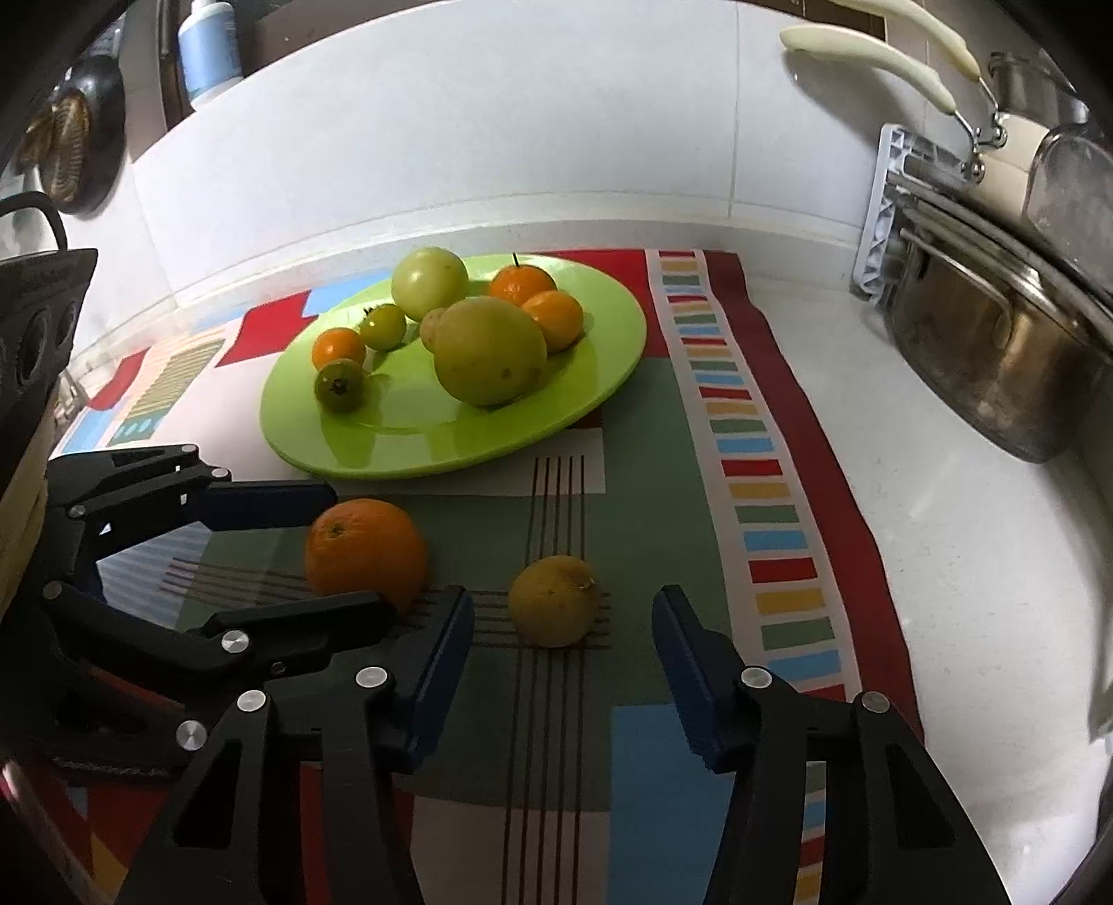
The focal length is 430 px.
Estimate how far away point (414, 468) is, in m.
0.15
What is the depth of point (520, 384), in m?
0.17
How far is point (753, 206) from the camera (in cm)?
27.4
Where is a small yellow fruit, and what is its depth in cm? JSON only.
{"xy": [554, 595], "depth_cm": 11.4}
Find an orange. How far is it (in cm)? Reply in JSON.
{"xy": [558, 312], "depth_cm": 20.3}
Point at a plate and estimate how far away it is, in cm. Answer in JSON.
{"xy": [407, 429], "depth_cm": 18.7}
